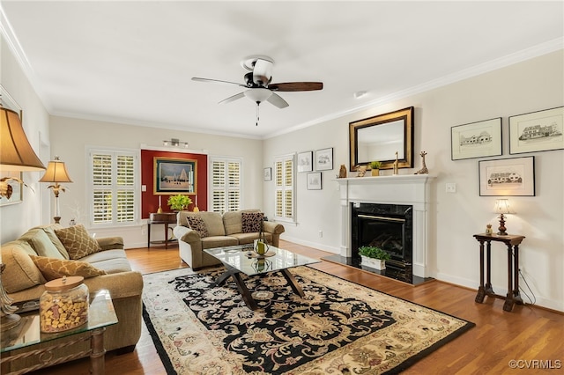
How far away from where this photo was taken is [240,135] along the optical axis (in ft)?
24.6

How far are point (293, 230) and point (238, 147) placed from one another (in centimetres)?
262

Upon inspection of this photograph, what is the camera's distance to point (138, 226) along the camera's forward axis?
6.17 m

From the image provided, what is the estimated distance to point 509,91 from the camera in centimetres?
326

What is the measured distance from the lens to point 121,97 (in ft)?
15.0

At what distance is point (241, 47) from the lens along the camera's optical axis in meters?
2.94

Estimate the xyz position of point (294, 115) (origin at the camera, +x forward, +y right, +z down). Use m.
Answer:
(5.71, 0.26, -1.43)

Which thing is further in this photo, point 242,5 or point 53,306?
point 242,5

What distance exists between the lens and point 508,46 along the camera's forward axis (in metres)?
3.00

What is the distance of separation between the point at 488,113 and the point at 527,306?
2202mm

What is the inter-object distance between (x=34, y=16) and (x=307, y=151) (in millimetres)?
4707

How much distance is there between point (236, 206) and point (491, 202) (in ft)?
18.1

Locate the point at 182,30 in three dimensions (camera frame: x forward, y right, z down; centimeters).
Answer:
(264, -92, -145)

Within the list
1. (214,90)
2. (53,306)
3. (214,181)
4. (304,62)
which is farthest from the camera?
(214,181)

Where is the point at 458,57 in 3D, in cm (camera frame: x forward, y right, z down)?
(324, 200, -147)

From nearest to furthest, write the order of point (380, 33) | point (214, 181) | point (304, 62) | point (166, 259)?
point (380, 33), point (304, 62), point (166, 259), point (214, 181)

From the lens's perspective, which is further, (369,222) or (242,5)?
(369,222)

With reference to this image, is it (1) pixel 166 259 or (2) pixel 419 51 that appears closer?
(2) pixel 419 51

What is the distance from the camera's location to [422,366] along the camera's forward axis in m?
2.03

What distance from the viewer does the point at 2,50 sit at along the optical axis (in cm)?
257

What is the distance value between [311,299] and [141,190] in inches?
185

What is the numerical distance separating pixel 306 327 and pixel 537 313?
2.36 metres

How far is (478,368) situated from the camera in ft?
6.56
